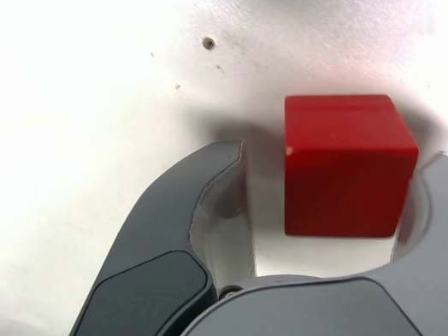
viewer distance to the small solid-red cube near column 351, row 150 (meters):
0.101
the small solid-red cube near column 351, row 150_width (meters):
0.039
